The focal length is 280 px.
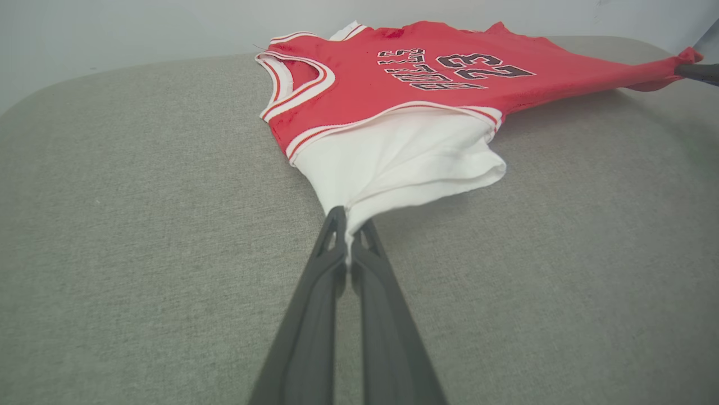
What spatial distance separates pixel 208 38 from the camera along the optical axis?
0.495 m

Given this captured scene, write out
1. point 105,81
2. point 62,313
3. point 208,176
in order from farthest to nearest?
1. point 105,81
2. point 208,176
3. point 62,313

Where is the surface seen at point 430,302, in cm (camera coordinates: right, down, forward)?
(4.6, 6.9, 17.4)

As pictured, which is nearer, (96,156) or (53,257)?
(53,257)

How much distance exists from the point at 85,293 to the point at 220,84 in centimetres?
24.1

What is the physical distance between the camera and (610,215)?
21.7cm

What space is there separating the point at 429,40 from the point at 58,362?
0.501m

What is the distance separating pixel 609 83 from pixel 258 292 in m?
0.370

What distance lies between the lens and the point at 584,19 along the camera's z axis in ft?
2.099

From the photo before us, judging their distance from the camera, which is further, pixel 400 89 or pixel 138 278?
pixel 400 89

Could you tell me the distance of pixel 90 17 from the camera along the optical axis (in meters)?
0.429

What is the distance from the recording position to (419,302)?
0.174m

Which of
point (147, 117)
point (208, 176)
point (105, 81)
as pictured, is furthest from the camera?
point (105, 81)

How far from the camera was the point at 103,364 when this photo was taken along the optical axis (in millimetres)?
146

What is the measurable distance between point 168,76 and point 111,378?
1.072 feet

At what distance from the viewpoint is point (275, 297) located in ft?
0.561

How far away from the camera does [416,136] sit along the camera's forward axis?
17.6 cm

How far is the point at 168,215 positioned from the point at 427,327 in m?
0.196

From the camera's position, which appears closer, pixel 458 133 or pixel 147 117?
pixel 458 133

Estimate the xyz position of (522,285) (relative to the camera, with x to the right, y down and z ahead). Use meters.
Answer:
(0.110, 0.062, 0.183)

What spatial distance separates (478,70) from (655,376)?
316 millimetres

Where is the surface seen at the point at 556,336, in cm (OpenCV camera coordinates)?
(12.4, 9.0, 16.8)

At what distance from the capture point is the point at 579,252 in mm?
198
